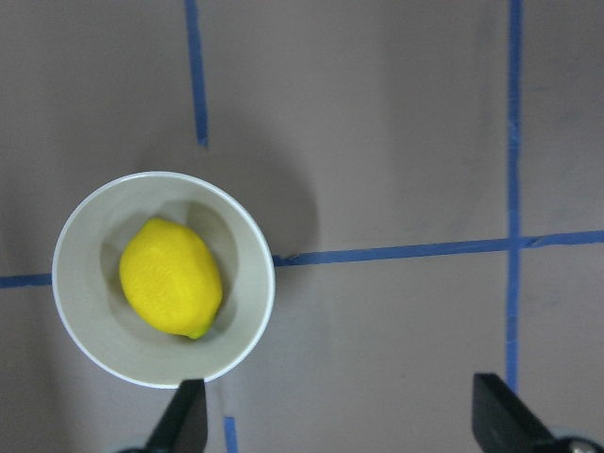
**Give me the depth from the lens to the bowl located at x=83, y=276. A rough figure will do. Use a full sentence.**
The estimated depth of the bowl located at x=83, y=276 from the camera is 32 centimeters.

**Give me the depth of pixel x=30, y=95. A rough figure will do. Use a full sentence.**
The estimated depth of pixel x=30, y=95 from the camera is 34 centimeters.

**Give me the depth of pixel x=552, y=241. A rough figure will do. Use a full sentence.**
The estimated depth of pixel x=552, y=241 from the camera is 35 centimeters.

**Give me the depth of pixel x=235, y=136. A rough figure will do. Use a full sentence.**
The estimated depth of pixel x=235, y=136 from the camera is 35 centimeters.

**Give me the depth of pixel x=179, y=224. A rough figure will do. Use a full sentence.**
The estimated depth of pixel x=179, y=224 from the camera is 36 centimeters.

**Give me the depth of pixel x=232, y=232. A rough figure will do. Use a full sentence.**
The estimated depth of pixel x=232, y=232 from the camera is 35 centimeters.

